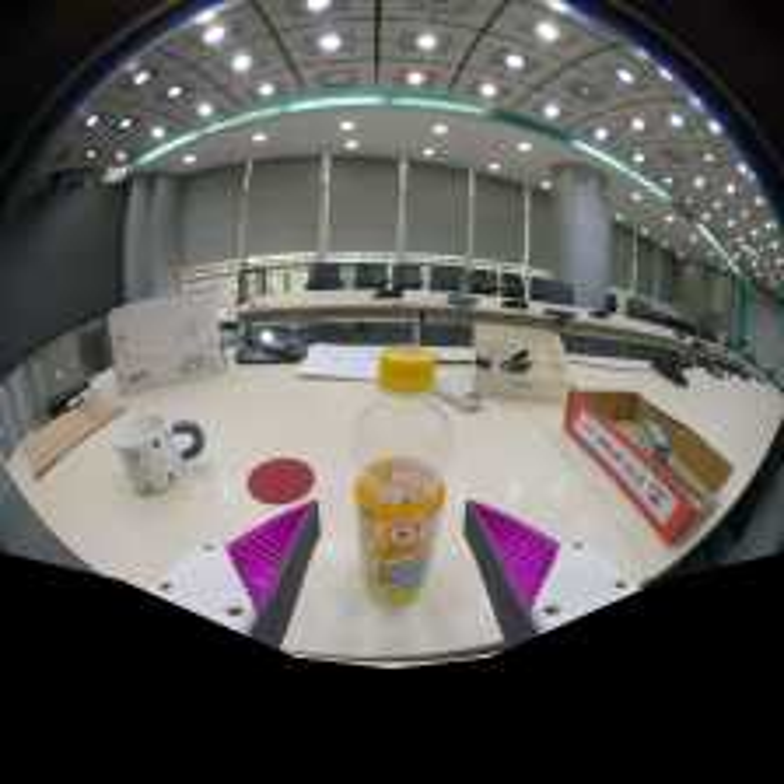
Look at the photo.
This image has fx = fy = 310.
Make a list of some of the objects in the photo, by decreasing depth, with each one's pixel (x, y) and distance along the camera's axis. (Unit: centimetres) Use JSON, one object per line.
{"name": "black chair", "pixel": [512, 285], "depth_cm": 539.4}
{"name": "black chair", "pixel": [481, 281], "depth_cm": 501.4}
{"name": "black chair", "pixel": [404, 274], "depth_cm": 490.5}
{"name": "black chair", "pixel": [442, 278], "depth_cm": 478.2}
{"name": "black chair", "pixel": [369, 274], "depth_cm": 461.5}
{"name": "black chair", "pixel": [320, 278], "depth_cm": 439.8}
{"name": "black chair", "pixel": [544, 288], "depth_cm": 309.9}
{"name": "black chair", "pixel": [638, 309], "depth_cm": 294.6}
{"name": "white paper sheet", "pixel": [323, 358], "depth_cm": 78.1}
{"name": "white box", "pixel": [176, 337], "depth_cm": 59.7}
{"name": "beige box", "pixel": [547, 379], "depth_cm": 58.0}
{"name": "red round coaster", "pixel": [278, 481], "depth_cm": 36.4}
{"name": "white mug", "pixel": [145, 446], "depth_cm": 27.7}
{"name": "plastic bottle", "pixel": [400, 442], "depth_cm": 16.1}

